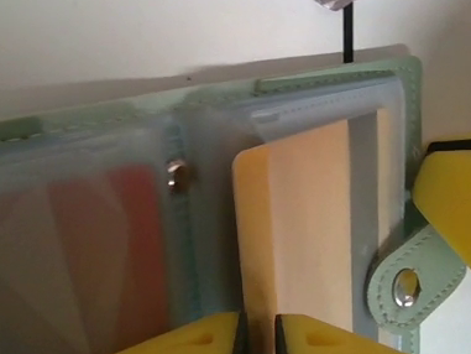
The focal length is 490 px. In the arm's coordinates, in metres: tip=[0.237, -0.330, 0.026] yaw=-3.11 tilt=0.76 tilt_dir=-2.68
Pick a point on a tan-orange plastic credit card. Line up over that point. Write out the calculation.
Tan-orange plastic credit card: pixel (309, 218)
Going straight down, the gripper lands at: (261, 335)
Error right in the picture ≈ 0.018 m
Error up in the picture ≈ 0.018 m
Picture right, in the arm's axes = (cos(yaw), sin(yaw)) = (cos(-3.11), sin(-3.11)) = (-1.000, -0.032)
Picture up, in the arm's axes = (-sin(yaw), cos(yaw)) = (0.032, -1.000)
Move = error right * picture right + error up * picture up = 0.018 * (-1.000, -0.032) + 0.018 * (0.032, -1.000) = (-0.017, -0.019) m
Target = tip + move = (0.237, -0.330) + (-0.017, -0.019) = (0.220, -0.349) m
Distance to move = sqrt((-0.017)^2 + (-0.019)^2) = 0.025 m
Lined up before moving (within 0.02 m)? 0.025 >= 0.02, so no
